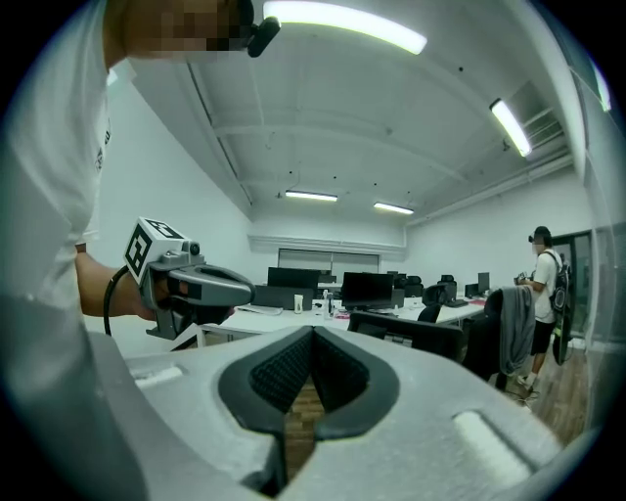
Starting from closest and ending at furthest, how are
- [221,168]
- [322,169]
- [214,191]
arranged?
[214,191], [221,168], [322,169]

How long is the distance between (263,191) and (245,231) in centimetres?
137.2

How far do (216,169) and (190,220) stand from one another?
1.497m

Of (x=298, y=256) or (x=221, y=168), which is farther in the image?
(x=298, y=256)

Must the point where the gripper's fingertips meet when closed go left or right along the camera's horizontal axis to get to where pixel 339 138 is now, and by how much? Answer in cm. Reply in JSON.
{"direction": "right", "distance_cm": 43.9}

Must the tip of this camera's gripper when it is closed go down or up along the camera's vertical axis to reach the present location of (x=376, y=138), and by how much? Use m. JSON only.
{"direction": "up", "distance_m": 2.101}

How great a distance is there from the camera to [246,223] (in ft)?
13.629

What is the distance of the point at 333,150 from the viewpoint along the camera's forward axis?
2699mm

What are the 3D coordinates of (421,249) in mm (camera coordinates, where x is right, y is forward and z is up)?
(3526, 4300, 93)

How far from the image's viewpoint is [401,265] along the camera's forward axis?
201.57 inches

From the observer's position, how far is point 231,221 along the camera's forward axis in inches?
123.36

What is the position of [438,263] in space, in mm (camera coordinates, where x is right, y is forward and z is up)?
(3619, 3577, -349)

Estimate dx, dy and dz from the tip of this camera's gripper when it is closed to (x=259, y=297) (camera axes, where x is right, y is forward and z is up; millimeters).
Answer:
(-643, 1517, -488)

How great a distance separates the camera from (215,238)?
2509mm

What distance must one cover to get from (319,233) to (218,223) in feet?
9.874

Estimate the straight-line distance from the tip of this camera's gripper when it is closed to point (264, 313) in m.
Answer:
1.523

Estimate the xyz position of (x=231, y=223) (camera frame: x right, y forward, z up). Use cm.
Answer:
(-195.6, 313.4, 65.9)

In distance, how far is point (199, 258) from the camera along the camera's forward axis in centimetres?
20.6

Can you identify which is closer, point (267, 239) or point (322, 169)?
point (322, 169)

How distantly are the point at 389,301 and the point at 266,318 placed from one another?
1427 mm

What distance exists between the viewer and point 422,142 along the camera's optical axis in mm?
2094

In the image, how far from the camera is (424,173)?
9.491ft

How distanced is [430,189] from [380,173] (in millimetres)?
1701

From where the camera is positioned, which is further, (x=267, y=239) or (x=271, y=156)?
(x=267, y=239)

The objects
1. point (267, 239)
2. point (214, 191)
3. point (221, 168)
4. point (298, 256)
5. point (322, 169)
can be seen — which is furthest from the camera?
point (298, 256)

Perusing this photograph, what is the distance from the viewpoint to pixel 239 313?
1.328 m

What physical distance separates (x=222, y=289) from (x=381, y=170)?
3.960 meters
